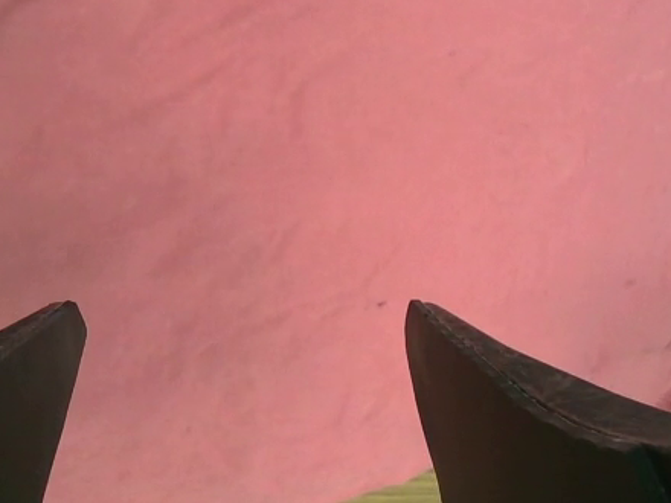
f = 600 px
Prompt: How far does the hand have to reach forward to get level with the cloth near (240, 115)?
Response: Something like 135 mm.

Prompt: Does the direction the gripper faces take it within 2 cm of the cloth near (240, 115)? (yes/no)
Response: no

